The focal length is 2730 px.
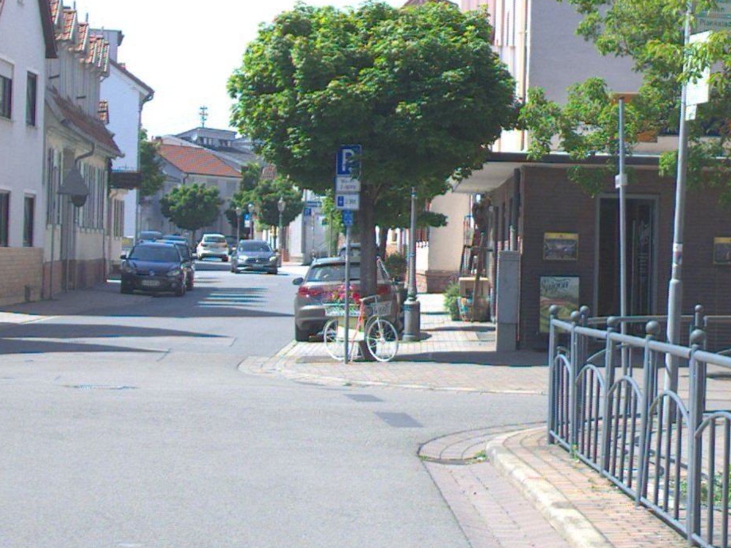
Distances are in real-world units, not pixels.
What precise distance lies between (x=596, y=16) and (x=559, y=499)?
25.2m

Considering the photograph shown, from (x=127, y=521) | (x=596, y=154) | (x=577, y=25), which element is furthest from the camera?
(x=577, y=25)

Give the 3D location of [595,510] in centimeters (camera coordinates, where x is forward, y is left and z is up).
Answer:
(1495, -126, -129)

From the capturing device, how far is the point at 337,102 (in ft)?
122

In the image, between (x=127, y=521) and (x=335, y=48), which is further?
(x=335, y=48)

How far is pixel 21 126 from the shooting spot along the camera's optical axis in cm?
5852

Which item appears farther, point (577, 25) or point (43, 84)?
point (43, 84)

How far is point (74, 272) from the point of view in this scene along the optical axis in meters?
68.3

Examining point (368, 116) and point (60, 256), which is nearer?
point (368, 116)

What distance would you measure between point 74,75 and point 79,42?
3521 millimetres

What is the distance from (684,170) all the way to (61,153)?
32.5 meters

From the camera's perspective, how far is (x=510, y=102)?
37334mm

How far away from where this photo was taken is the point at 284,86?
38.6m

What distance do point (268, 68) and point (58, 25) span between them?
25.9 meters

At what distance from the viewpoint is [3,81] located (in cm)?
5742

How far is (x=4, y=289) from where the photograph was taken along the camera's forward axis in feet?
186

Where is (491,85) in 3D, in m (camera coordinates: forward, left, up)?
(37.26, -1.72, 2.56)

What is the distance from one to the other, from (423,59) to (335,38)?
145 cm

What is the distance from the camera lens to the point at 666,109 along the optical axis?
1342 inches

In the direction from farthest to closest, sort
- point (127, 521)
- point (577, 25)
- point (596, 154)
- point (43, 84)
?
point (43, 84) → point (577, 25) → point (596, 154) → point (127, 521)

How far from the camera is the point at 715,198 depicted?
132 feet

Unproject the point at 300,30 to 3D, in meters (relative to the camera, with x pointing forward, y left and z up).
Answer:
(38.37, 0.92, 3.41)

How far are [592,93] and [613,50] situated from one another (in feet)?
2.30
